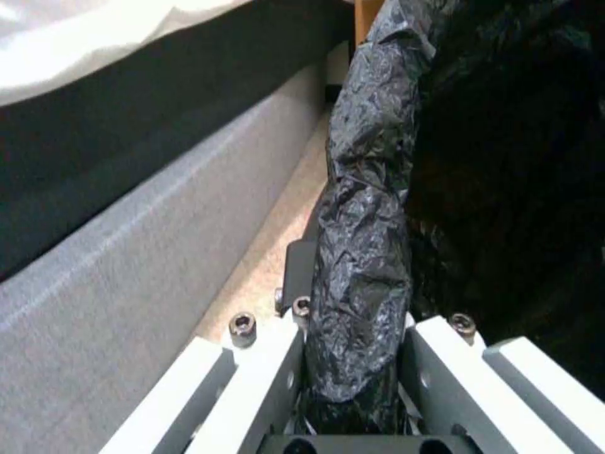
The surface at [137, 292] vs the surface at [67, 362], which is nearer the lens? The surface at [67, 362].
How distant is the surface at [191, 224] from the surface at [200, 372]? Report lengths in m. 0.380 m.
Say the depth of the surface at [200, 372]. Report lengths in m. 0.077 m.
Would you say the surface at [191, 224] sits under 0.7 m away from the camera? Yes.
